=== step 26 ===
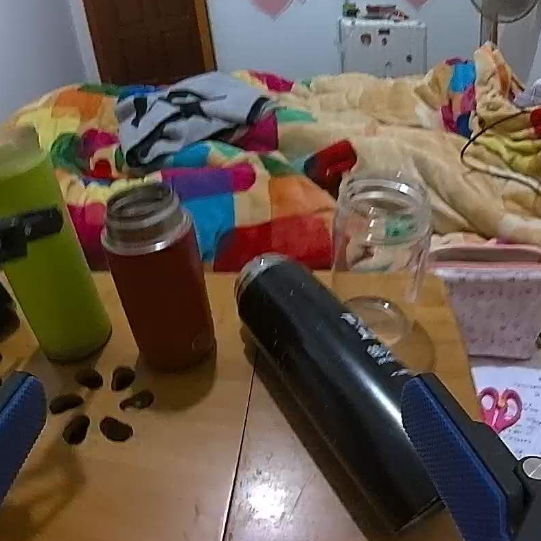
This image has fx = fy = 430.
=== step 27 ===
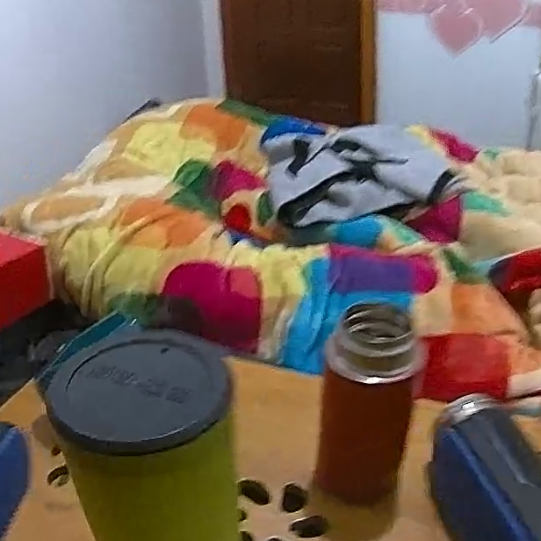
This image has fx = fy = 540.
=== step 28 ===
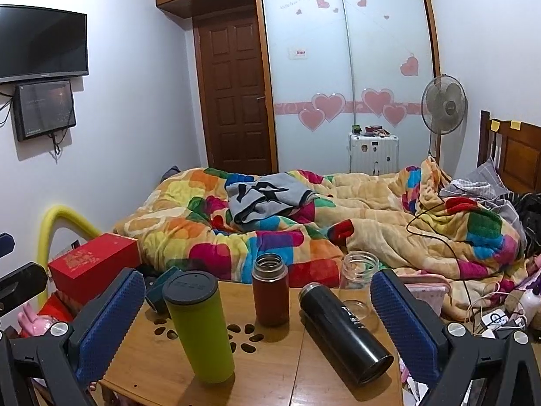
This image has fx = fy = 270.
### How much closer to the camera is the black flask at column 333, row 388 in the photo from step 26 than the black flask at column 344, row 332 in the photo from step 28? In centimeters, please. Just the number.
12.9

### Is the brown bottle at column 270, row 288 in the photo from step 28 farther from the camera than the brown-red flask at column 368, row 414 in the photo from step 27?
yes

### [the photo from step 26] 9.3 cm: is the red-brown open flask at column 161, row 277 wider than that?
no

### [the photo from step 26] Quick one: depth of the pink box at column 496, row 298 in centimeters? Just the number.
41.9

